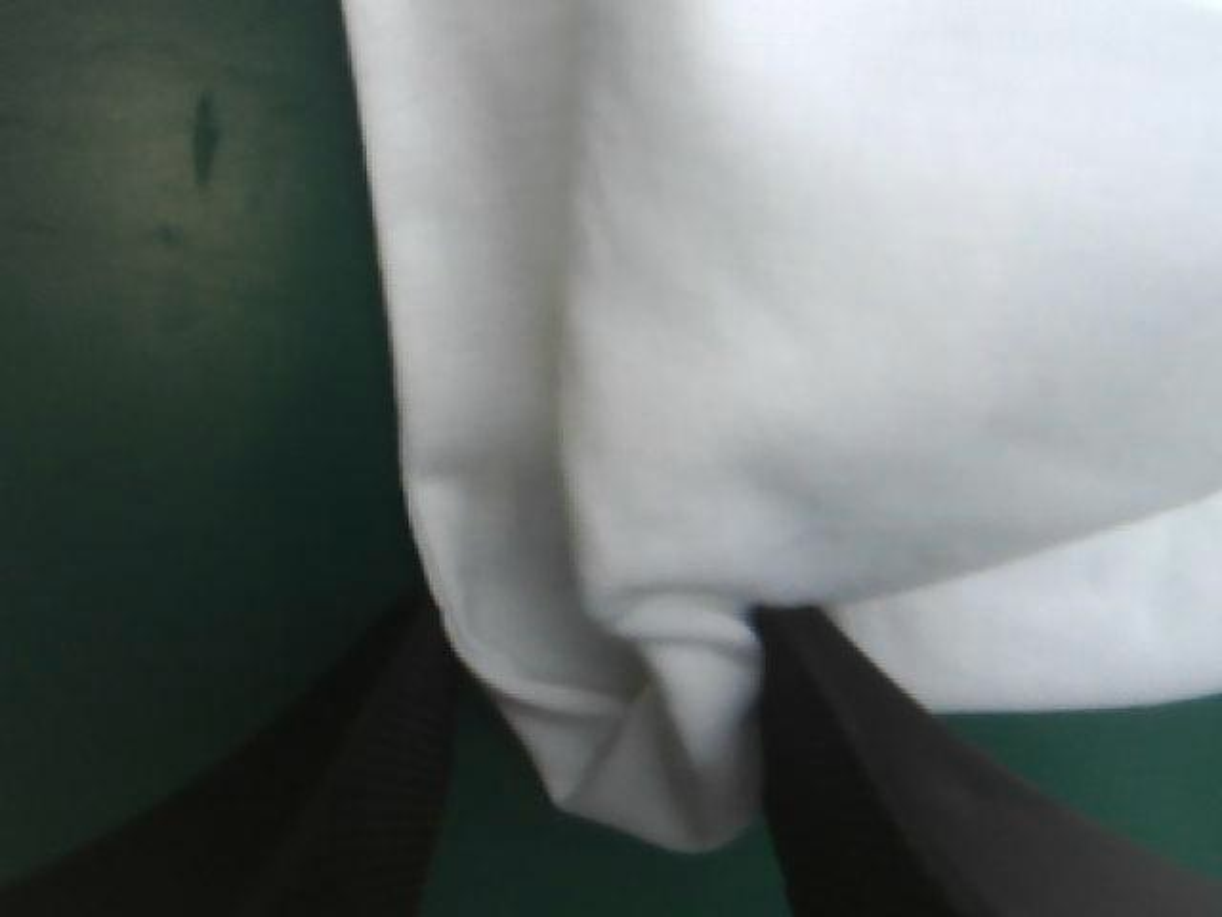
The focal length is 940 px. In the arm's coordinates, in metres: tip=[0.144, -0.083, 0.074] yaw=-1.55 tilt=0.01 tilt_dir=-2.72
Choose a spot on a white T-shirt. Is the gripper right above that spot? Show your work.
White T-shirt: at (800, 285)
Going straight down, the gripper lands at: (615, 659)
Offset right in the picture ≈ 0.019 m
Offset up in the picture ≈ 0.051 m
Picture right, in the arm's axes = (cos(yaw), sin(yaw)) = (cos(-1.55), sin(-1.55)) = (0.021, -1.000)
Picture up, in the arm's axes = (-sin(yaw), cos(yaw)) = (1.000, 0.021)
Move = offset right × picture right + offset up × picture up = 0.019 × (0.021, -1.000) + 0.051 × (1.000, 0.021) = (0.051, -0.018) m
New position = tip + move = (0.144, -0.083) + (0.051, -0.018) = (0.195, -0.101) m
Length of the move = √(0.051² + (-0.018)²) = 0.054 m
Lined up (within 0.02 m)? 0.054 ≥ 0.02, so no
